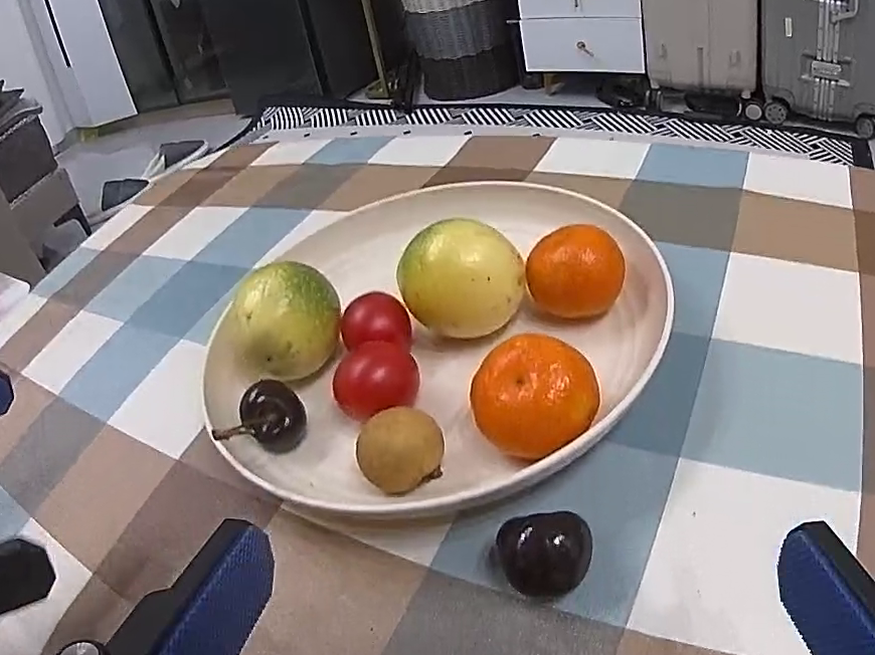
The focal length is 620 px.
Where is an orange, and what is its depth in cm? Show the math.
Position in the image: (577, 266)
Edges: (526, 271), (625, 271)
Apparent span = 625 - 526 = 99 px
Physical span ≈ 3.9 cm
Depth = focal length × physical span / apparent span = 620 × 3.9 / 99 = 24.4 cm
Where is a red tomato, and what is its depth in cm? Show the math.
Position in the image: (376, 380)
Edges: (333, 392), (417, 364)
Apparent span = √((417 - 333)² + (392 - 364)²) = 89 px
Physical span ≈ 3.3 cm
Depth = focal length × physical span / apparent span = 620 × 3.3 / 89 = 23.0 cm
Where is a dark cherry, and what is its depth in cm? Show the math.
Position in the image: (544, 552)
Edges: (498, 560), (592, 550)
Apparent span = √((592 - 498)² + (560 - 550)²) = 95 px
Physical span ≈ 2.7 cm
Depth = focal length × physical span / apparent span = 620 × 2.7 / 95 = 17.6 cm
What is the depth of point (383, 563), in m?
0.190
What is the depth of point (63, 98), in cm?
255.5
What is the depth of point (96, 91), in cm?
245.1
